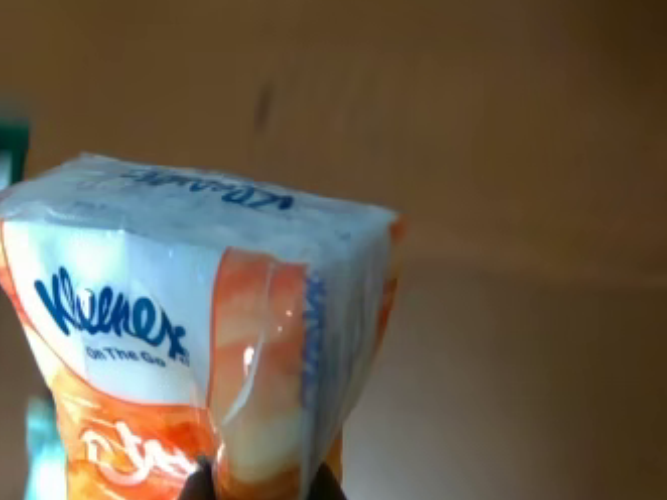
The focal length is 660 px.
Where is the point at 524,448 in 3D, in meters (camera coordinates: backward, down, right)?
(-0.392, 0.116, 0.110)

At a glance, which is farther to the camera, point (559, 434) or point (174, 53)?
point (174, 53)

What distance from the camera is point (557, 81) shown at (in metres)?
0.397

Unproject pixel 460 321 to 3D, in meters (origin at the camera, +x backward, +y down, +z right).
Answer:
(-0.400, 0.043, 0.074)

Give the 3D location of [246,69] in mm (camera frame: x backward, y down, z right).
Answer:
(-426, -117, -57)

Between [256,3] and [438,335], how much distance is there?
240 mm

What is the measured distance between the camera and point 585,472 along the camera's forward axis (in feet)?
1.268

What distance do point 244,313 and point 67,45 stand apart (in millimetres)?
445

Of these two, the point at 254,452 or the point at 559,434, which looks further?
the point at 559,434

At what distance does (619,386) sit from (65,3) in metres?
0.433

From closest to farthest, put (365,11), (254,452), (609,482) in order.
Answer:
(254,452), (609,482), (365,11)

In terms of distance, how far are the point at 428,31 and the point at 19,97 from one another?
28.5 cm

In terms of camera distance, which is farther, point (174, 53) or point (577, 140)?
point (174, 53)

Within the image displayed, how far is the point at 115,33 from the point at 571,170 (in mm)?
305

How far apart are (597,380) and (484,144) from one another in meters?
0.149

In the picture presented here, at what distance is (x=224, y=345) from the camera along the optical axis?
6.8 cm

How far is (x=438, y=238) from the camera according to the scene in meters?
0.404

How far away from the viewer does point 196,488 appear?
80mm

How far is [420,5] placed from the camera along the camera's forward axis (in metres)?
0.410

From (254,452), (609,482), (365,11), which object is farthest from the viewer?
(365,11)

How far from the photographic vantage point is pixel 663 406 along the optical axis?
1.253 feet

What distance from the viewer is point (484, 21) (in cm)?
40.4

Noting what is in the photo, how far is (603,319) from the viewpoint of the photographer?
38.8cm
